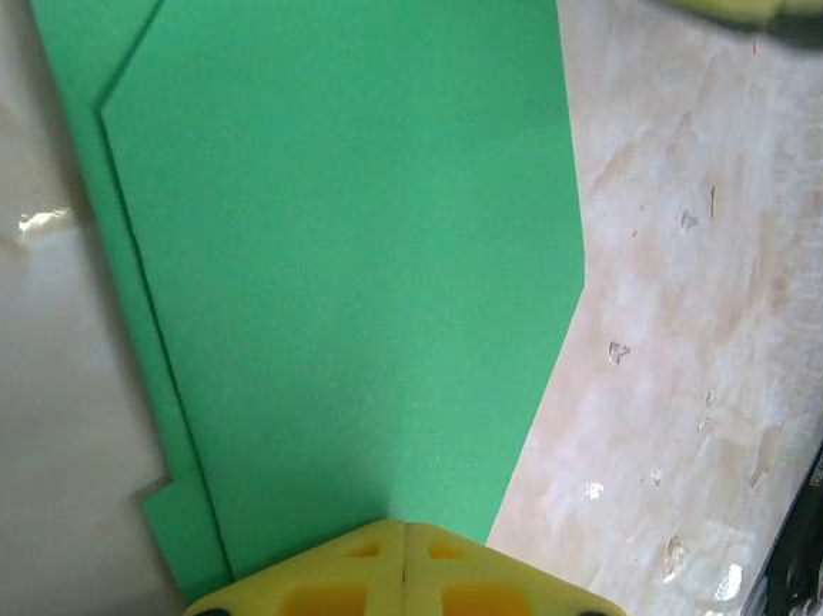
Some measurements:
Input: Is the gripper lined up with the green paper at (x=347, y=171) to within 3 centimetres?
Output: No
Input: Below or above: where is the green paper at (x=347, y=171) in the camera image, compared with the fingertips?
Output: Above
